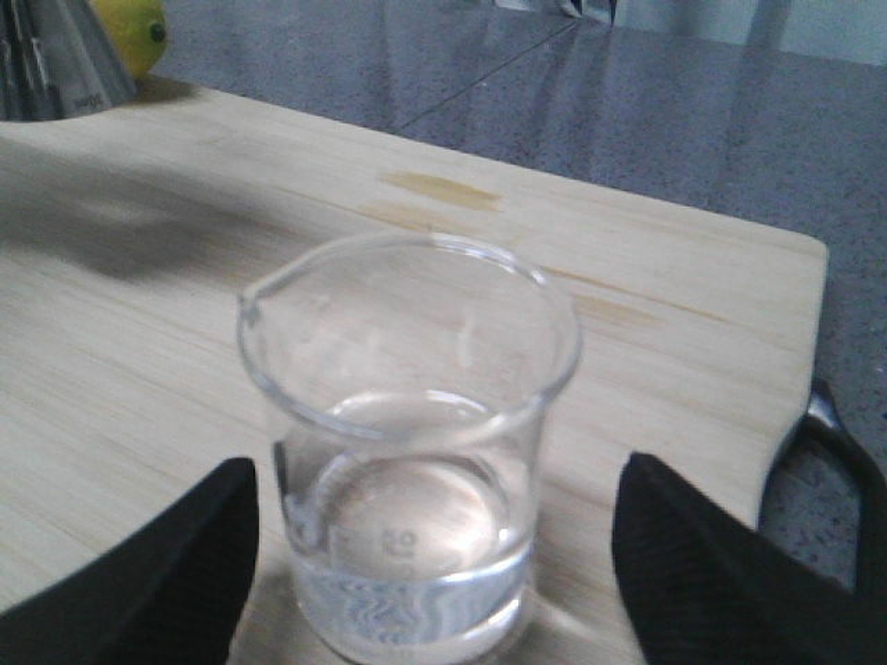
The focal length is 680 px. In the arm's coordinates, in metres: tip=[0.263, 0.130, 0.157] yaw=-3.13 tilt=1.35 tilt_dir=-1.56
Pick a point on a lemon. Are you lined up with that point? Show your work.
Lemon: at (133, 24)
Spot straight below the gripper: (453, 545)
Error right in the picture ≈ -0.139 m
Error up in the picture ≈ 0.257 m
Picture right, in the arm's axes = (cos(yaw), sin(yaw)) = (cos(-3.13), sin(-3.13)) = (-1.000, -0.012)
Picture up, in the arm's axes = (-sin(yaw), cos(yaw)) = (0.012, -1.000)
Move = error right * picture right + error up * picture up = -0.139 * (-1.000, -0.012) + 0.257 * (0.012, -1.000) = (0.142, -0.255) m
Goal = tip + move = (0.263, 0.130) + (0.142, -0.255) = (0.405, -0.125) m
Length of the move = sqrt(0.142^2 + (-0.255)^2) = 0.292 m
Lined up (within 0.02 m)? 0.292 >= 0.02, so no
